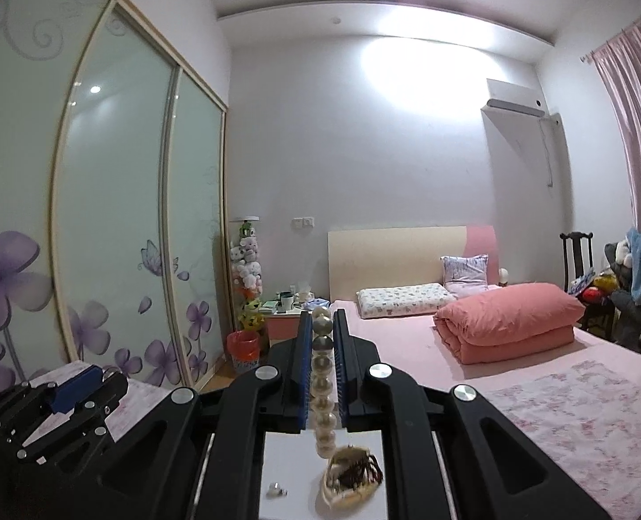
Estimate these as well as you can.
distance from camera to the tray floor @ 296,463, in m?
The camera is 0.259 m from the tray floor @ 296,463.
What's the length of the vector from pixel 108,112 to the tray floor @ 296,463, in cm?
I get 145.6 cm.
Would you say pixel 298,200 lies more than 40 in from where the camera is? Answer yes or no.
Yes
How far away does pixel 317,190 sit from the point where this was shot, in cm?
Approximately 219.2 cm.
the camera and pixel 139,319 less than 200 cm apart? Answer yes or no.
Yes
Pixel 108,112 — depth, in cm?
84.8 cm.
